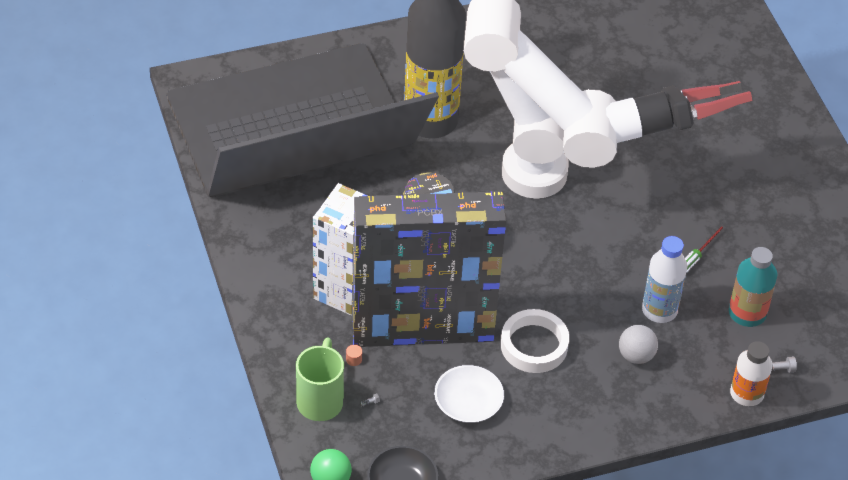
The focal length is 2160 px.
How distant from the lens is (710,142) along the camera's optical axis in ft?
11.275

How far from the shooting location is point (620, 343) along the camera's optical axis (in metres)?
3.134

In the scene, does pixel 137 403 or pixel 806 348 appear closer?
pixel 806 348

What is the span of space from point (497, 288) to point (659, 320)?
0.281 m

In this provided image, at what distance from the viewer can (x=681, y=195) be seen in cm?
336.4

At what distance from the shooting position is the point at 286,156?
324.6 centimetres

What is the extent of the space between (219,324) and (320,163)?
0.733 m

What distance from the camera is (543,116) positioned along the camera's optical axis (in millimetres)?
3243

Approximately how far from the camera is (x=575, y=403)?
10.191 ft

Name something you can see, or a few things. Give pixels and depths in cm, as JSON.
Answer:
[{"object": "bottle", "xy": [665, 282], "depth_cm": 313.0}, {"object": "cylinder", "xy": [354, 355], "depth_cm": 312.0}]

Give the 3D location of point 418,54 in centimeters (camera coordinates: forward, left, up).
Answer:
(328.5, 0.8, 28.2)

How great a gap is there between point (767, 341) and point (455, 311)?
473 mm

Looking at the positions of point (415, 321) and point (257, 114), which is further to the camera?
point (257, 114)

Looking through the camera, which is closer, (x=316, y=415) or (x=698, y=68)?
(x=316, y=415)

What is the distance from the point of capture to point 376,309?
308.7 cm

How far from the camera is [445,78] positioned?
3318 mm

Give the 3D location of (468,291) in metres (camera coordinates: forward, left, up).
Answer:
(3.071, -0.063, -0.073)

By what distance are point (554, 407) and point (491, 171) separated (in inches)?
17.88
